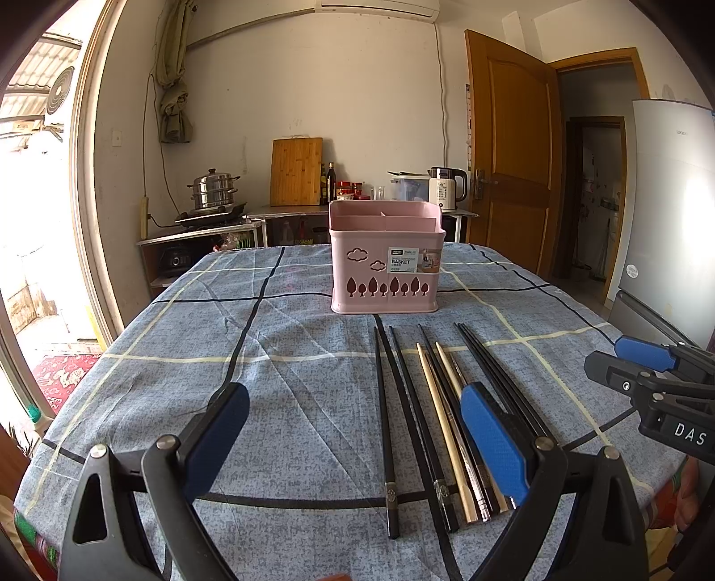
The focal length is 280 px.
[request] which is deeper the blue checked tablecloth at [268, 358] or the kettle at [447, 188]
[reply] As for the blue checked tablecloth at [268, 358] and the kettle at [447, 188], the farther away is the kettle.
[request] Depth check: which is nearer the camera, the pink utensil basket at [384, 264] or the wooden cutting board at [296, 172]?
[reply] Out of the pink utensil basket at [384, 264] and the wooden cutting board at [296, 172], closest to the camera is the pink utensil basket.
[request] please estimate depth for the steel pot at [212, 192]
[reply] Looking through the camera, the steel pot at [212, 192] is about 1.2 m away.
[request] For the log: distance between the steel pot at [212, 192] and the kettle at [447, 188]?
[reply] In the real scene, the steel pot at [212, 192] and the kettle at [447, 188] are separated by 1.2 m, point to point.
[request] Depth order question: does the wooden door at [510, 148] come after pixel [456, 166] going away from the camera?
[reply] nope
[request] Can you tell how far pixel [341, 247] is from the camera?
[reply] Pixel [341, 247] is at a depth of 0.3 m.
